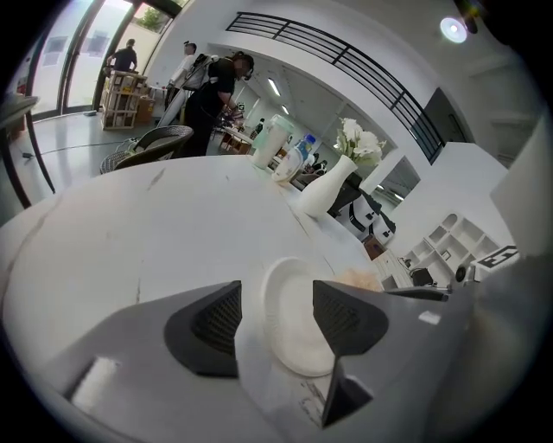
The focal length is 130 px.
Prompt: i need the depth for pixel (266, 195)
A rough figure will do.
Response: Somewhere near 13 inches.

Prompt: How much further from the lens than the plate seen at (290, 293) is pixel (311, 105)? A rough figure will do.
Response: Around 129 inches deeper.

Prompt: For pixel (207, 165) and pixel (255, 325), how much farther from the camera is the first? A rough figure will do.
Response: Approximately 6 inches.

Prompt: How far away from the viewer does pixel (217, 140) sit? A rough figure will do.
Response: I'd say 137 inches.

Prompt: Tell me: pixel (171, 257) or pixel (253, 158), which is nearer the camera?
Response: Pixel (171, 257) is in front.

